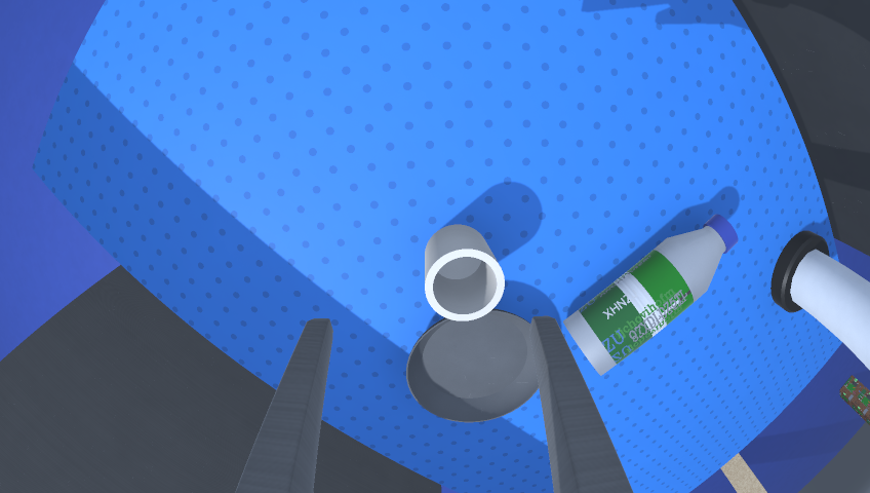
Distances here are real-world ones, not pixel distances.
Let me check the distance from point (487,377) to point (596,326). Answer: 10 centimetres
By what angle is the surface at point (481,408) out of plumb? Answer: 38 deg
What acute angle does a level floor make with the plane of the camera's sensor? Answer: 21 deg
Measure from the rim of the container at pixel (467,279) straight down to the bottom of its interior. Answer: 5 centimetres
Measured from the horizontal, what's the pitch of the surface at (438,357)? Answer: 0 deg
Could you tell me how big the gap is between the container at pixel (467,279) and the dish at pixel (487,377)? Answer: 1 centimetre
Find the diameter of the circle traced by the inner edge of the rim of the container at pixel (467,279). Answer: 4 centimetres
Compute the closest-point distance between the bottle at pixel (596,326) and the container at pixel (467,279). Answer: 7 centimetres
